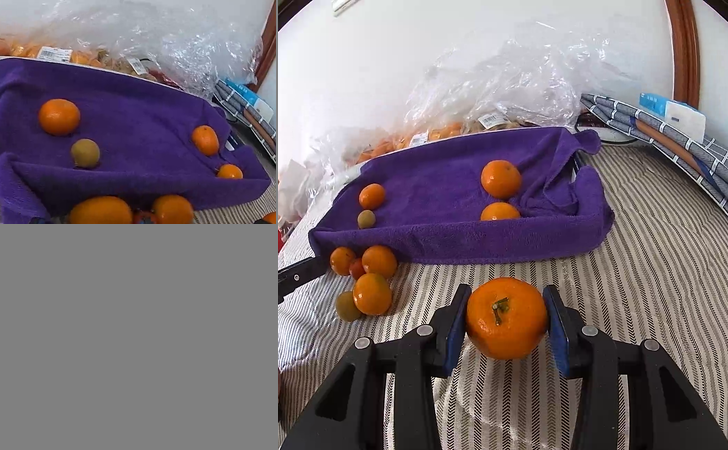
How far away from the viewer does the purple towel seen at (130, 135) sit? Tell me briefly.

Estimated at 0.249 metres.

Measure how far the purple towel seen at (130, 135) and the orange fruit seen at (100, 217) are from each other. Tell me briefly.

About 0.135 metres, straight-line.

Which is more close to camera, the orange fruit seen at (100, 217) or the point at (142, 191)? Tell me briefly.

The nearer one is the orange fruit seen at (100, 217).

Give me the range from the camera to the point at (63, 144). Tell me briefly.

Around 0.188 metres.

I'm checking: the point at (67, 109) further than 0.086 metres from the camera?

Yes.

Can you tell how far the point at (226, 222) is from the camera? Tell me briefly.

About 0.196 metres from the camera.

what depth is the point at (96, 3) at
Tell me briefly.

0.395 metres, roughly.

